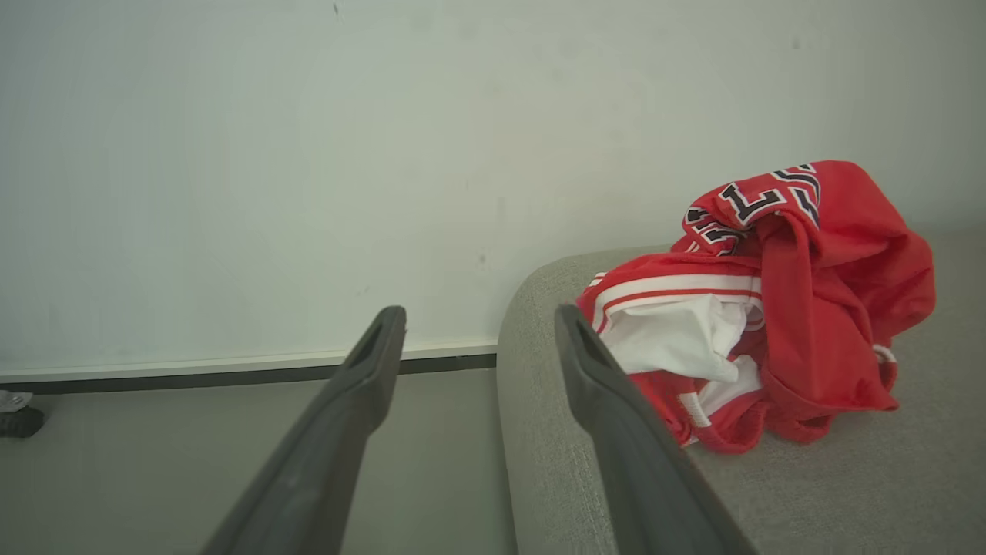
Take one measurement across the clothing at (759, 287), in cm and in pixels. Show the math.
Physical size ~ 15.5 cm
Opposite edges: (694, 202), (854, 410)
Size in the image = sqrt((854 - 694)**2 + (410 - 202)**2) = 262 px
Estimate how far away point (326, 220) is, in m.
0.53
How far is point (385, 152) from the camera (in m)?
0.48
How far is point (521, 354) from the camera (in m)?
0.40
